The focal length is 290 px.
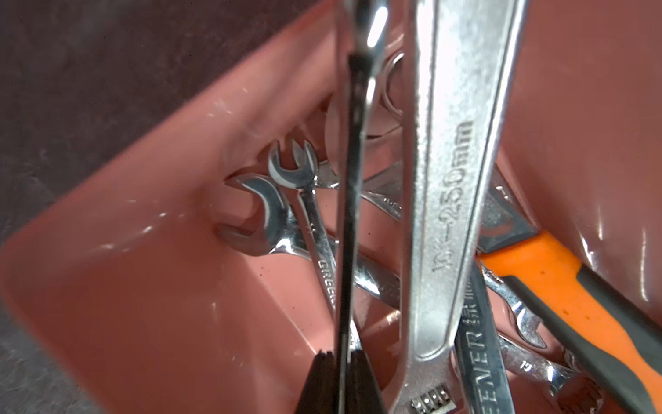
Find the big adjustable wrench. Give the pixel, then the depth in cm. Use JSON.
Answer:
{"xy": [460, 165], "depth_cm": 7.2}

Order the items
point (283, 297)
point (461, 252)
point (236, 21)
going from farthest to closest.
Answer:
point (283, 297) → point (236, 21) → point (461, 252)

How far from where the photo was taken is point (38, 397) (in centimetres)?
17.3

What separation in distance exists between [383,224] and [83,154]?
0.490 feet

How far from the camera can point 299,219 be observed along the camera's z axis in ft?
0.47

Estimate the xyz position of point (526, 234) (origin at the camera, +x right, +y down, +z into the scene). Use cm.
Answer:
(7.2, 0.9, 10.6)

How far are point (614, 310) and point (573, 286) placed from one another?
0.01 metres

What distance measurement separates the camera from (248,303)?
14.3 centimetres

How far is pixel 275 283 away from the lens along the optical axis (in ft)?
0.52

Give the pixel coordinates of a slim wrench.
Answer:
[355,155]

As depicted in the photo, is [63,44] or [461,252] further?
[63,44]

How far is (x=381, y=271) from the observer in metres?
0.15

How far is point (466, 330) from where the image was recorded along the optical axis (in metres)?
0.12

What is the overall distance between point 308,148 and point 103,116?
0.321 ft

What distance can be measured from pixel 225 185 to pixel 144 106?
2.01 inches

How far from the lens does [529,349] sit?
16.2cm

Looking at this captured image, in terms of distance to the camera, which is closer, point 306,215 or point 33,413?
point 306,215

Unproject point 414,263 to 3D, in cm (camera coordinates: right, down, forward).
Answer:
(2.5, 1.6, 8.9)

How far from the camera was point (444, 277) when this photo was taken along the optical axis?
0.315 feet
